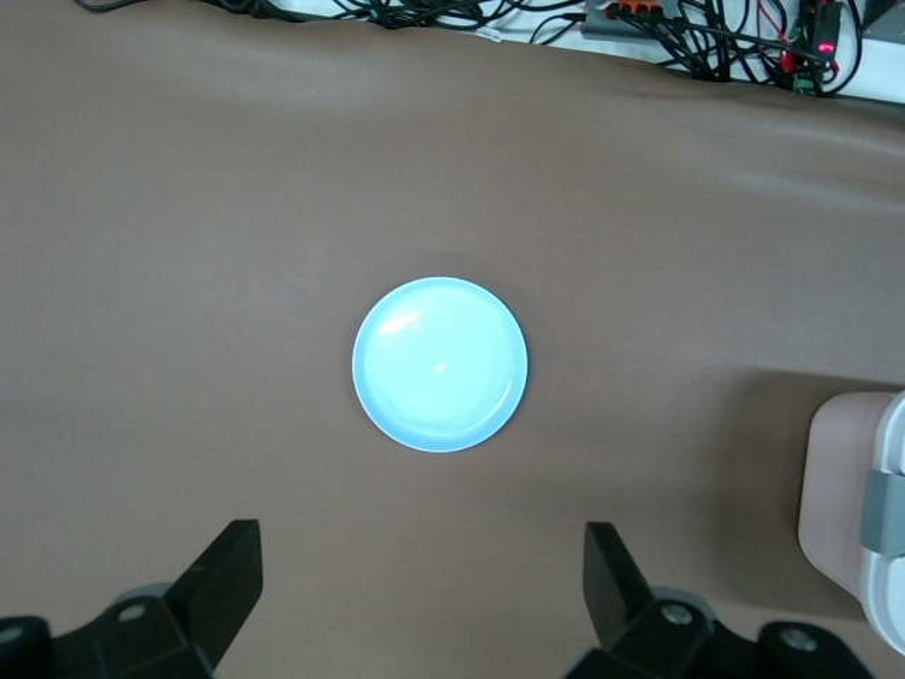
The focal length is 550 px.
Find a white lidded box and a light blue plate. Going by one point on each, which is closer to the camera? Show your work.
White lidded box: pixel (873, 526), depth ≈ 44.6 cm
Light blue plate: pixel (439, 362), depth ≈ 59.6 cm
Depths: 44.6 < 59.6
Closer: white lidded box
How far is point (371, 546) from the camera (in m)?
0.60
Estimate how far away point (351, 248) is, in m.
0.60
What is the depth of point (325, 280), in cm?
60.5
